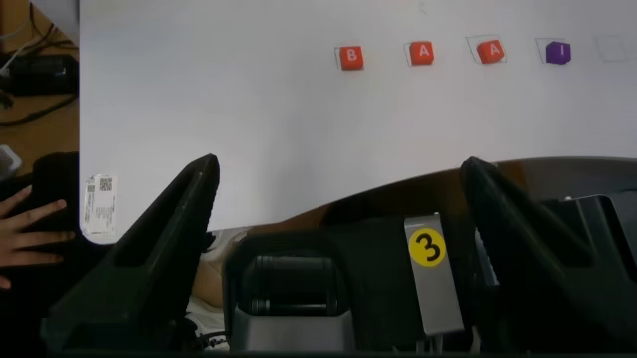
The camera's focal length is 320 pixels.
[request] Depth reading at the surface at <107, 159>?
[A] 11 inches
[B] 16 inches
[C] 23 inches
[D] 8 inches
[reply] [B]
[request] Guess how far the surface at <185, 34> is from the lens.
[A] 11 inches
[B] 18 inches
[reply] [B]
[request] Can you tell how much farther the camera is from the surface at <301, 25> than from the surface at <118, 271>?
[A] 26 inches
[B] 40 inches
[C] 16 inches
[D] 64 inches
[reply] [C]
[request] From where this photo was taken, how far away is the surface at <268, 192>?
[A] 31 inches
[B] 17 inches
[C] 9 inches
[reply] [B]
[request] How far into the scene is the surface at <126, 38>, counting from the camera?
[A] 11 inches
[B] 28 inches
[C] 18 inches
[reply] [C]
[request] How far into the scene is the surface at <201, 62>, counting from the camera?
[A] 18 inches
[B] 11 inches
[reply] [A]
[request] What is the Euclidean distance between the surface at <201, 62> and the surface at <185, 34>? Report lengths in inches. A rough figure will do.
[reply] 2 inches.
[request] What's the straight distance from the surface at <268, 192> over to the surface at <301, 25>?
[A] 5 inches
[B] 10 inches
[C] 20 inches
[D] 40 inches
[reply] [B]
